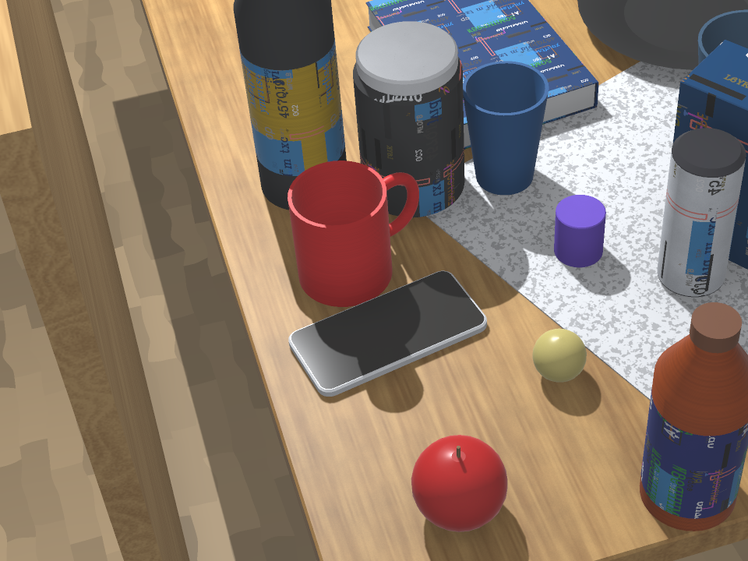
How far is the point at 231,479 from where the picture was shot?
1.819 meters

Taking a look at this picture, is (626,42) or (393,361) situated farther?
(626,42)

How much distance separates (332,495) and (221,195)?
0.334 metres

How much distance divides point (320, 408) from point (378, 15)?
45.0 centimetres

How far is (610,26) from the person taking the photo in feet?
4.409

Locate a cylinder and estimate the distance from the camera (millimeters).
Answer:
(579, 231), 1114 millimeters

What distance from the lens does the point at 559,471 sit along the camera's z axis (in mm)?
1009

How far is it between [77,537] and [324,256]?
32.55 inches

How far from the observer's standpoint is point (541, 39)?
4.289 feet

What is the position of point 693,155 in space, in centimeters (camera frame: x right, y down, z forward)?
(23.1, -9.0, 103.0)

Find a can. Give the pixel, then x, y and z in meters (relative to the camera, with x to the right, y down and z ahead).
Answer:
(700, 211), at (0.239, -0.050, 1.045)

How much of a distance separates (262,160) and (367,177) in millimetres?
115

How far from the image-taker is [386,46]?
112.2 centimetres

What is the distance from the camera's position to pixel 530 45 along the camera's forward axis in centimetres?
130.2

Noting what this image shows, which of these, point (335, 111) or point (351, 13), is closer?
point (335, 111)

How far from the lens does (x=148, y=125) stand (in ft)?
7.610

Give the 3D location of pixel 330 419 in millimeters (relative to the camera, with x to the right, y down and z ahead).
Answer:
(-32, 103, 1054)

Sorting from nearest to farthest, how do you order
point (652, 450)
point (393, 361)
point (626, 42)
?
point (652, 450) → point (393, 361) → point (626, 42)

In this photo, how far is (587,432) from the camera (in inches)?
40.64
